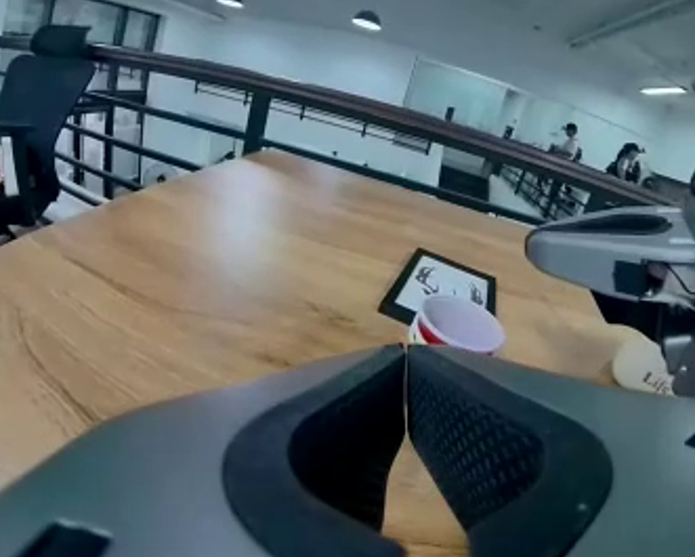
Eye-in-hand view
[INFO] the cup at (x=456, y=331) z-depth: 0.275 m
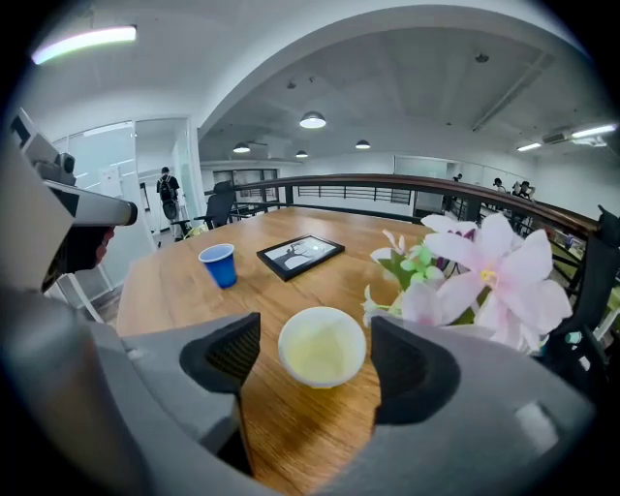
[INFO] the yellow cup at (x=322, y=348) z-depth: 0.079 m
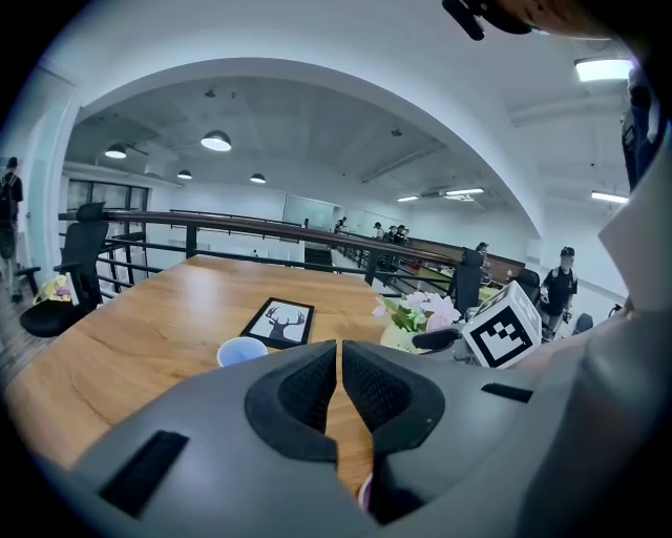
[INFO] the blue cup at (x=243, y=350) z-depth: 0.219 m
